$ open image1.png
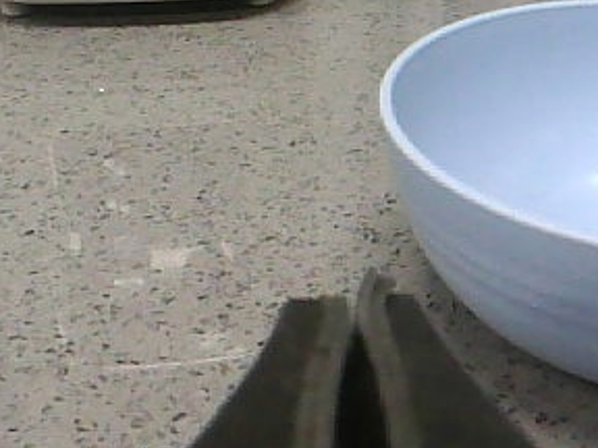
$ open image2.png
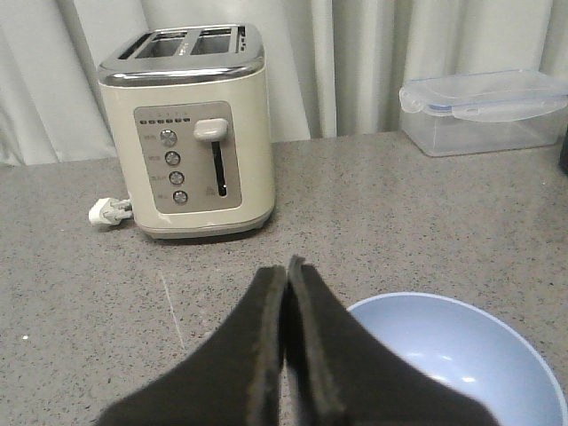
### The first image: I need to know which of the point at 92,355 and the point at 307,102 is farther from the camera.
point at 307,102

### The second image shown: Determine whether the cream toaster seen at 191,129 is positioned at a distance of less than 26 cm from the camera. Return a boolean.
false

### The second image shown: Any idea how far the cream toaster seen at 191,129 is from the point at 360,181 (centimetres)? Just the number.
25.0

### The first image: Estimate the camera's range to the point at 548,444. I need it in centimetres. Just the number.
21.2

